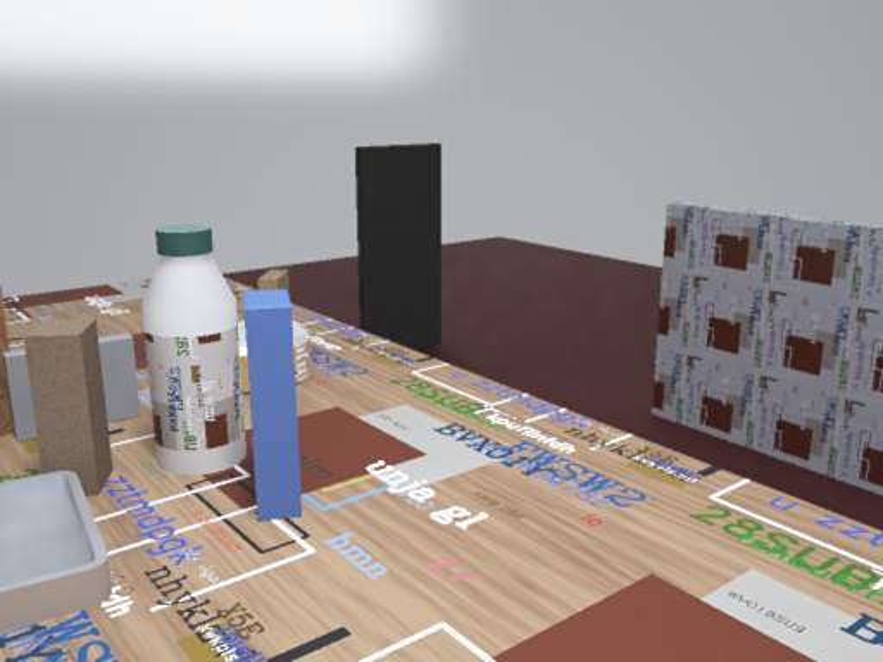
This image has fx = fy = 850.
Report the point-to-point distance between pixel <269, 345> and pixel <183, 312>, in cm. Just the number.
7.7
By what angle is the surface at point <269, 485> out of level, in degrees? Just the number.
90
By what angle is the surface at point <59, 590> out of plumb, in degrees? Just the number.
0
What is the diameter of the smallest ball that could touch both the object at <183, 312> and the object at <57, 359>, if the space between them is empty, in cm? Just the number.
2.4
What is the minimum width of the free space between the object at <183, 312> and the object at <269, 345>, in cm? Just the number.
3.6
